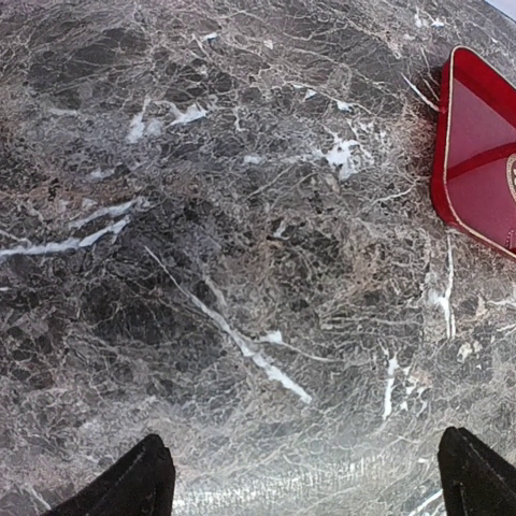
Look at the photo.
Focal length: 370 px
Q: How far is it, along the gripper's heading, from the fingertips to the red tray at column 507, row 183? (in mm) Format: JSON
A: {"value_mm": 220}
Q: Move the jaws to point at the red tray at column 507, row 183: how far each way? (in mm) Format: JSON Count left and up as positive.
A: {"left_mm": -176, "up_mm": 34}
